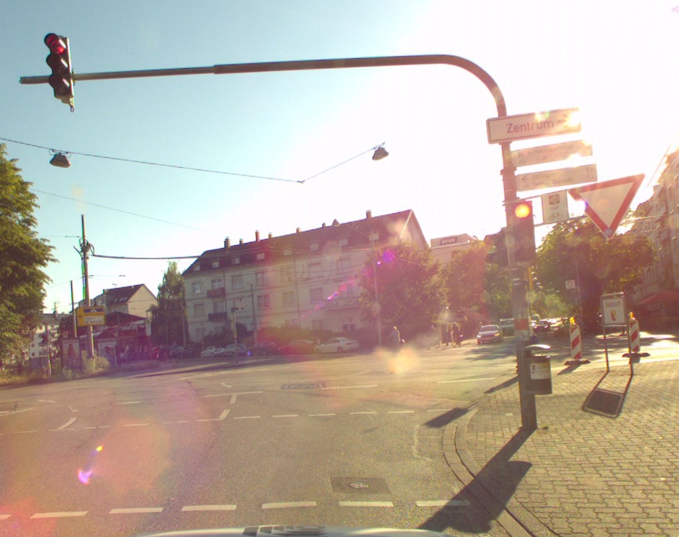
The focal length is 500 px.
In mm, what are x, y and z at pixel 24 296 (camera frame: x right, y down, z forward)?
(-23643, 1980, 35134)

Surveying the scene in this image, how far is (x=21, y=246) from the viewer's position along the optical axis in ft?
98.0

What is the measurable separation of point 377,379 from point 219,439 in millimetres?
8281

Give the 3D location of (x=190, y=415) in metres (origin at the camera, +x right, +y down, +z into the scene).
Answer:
(-2.99, 2.88, 9.47)

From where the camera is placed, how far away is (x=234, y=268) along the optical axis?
7667 centimetres

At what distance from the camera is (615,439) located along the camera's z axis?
20.3ft

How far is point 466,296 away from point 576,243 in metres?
39.5

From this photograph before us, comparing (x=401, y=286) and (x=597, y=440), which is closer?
(x=597, y=440)

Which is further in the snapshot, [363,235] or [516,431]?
[363,235]

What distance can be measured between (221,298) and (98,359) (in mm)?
45579

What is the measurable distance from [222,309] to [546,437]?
73.9m

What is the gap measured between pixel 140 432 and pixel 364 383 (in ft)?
23.5

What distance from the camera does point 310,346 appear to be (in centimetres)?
4783

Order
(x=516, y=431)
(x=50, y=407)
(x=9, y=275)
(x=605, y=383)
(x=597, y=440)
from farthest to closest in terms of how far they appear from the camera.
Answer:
(x=9, y=275)
(x=50, y=407)
(x=605, y=383)
(x=516, y=431)
(x=597, y=440)

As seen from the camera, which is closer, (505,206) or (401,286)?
(505,206)

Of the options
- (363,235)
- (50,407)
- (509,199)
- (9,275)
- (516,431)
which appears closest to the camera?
(516,431)

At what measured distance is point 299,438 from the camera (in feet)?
23.1

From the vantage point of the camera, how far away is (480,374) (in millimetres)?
14747

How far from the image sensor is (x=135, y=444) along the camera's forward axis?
23.0 ft

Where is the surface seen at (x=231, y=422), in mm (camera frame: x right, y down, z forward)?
(-1907, 2661, 8407)

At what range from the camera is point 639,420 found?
7.03m

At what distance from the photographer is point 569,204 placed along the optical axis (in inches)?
296

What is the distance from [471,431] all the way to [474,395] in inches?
140
